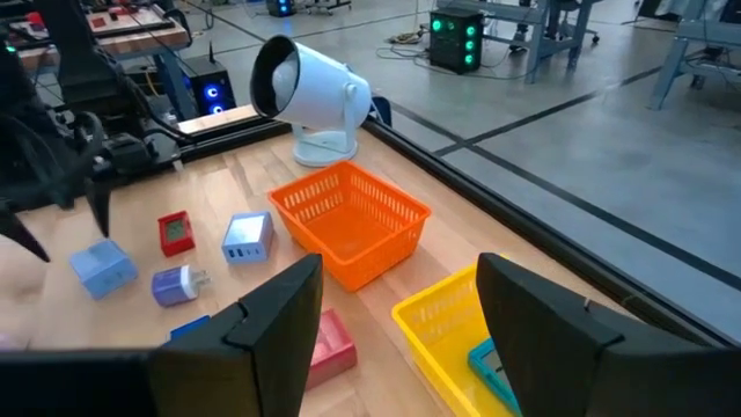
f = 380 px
**Question:** Distance the end effector must still advance to draw level with the blue block seen at column 104, row 266? Write numbers in words.
**Answer:** Ten inches.

**Question:** how do i move the hand so it points straight at the red plug block seen at column 336, row 353, left/right and up/down
Write numbers in words.
**Answer:** One inch left; six inches down.

**Question:** In the direction the gripper is pointing, how far off is the red plug block seen at column 336, row 353? Write numbers in words.
**Answer:** Five inches.

**Question:** For alignment with the blue block seen at column 104, row 266, is a left correction of the hand required?
**Answer:** Yes.

